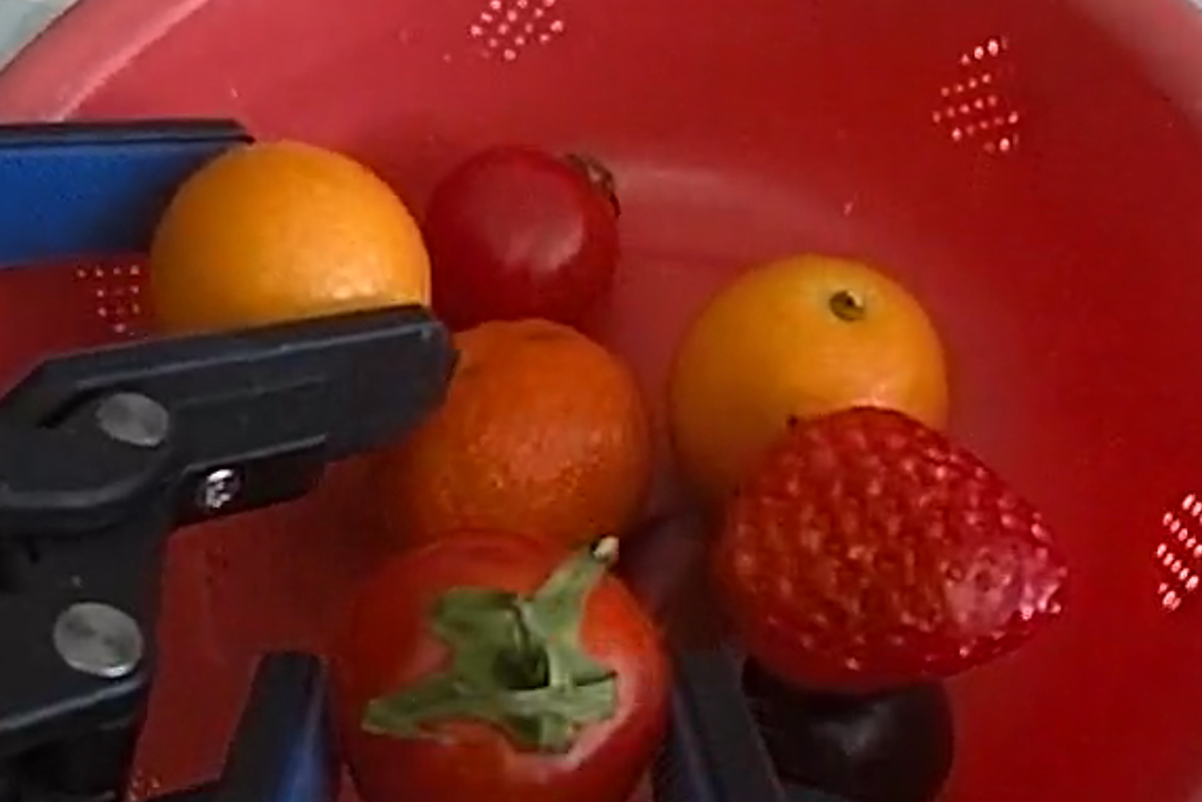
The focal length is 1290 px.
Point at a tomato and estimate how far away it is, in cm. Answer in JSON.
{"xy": [502, 683], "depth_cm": 10.4}
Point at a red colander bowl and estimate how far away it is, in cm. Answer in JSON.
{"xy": [805, 36], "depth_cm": 20.3}
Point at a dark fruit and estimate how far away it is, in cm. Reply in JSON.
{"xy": [876, 748], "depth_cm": 14.5}
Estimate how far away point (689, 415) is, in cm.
17.1
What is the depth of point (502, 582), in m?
0.111
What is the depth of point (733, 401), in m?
0.165
